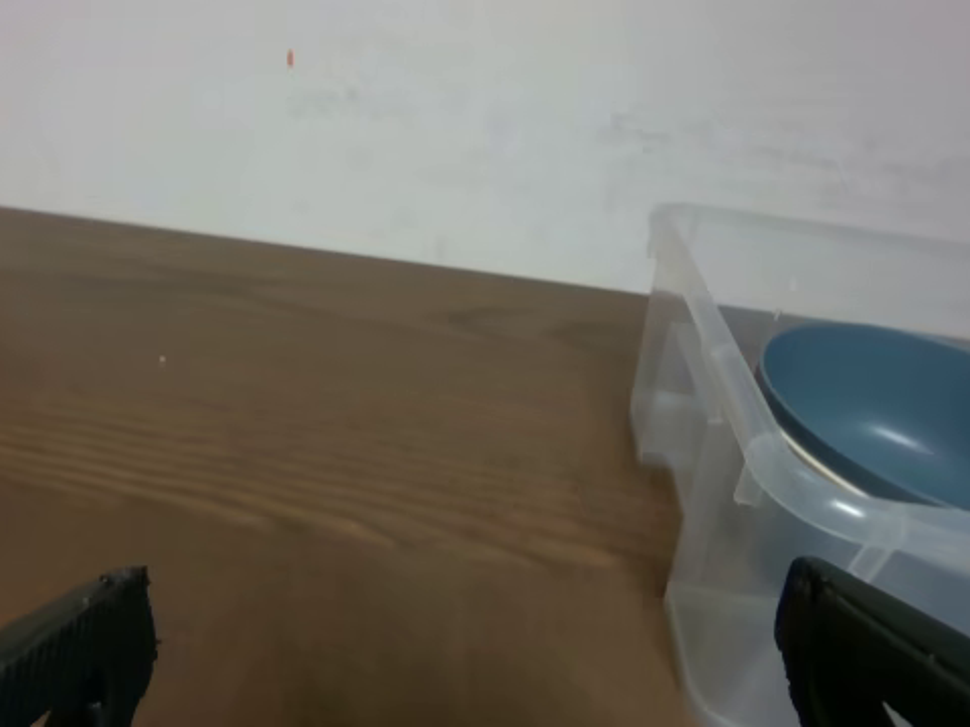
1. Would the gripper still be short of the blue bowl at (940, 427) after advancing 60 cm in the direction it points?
No
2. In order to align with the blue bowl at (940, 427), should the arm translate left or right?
Right
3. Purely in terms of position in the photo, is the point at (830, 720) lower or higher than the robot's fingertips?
Lower
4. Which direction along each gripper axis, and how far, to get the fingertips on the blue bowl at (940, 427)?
Right: 26.6 cm, down: 11.4 cm, forward: 23.4 cm
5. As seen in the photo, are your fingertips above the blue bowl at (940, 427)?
No
